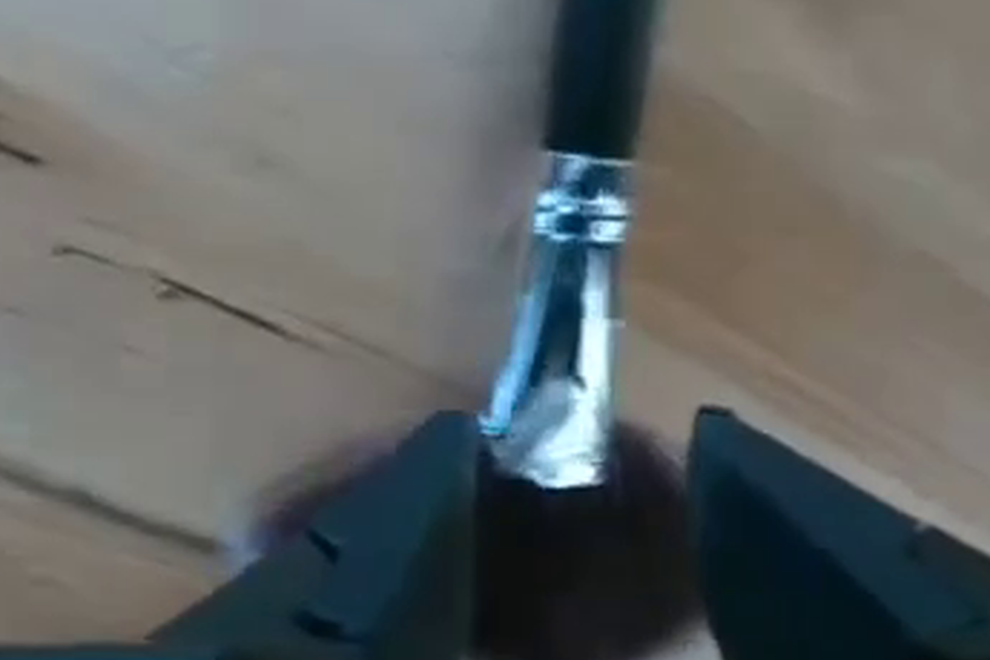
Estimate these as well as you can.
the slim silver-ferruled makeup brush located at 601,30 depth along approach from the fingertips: 1.0 in
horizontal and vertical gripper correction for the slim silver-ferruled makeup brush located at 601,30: right: 0.0 in / up: 1.8 in
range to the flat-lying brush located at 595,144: 4.7 in
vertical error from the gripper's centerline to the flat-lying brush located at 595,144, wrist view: up: 1.2 in
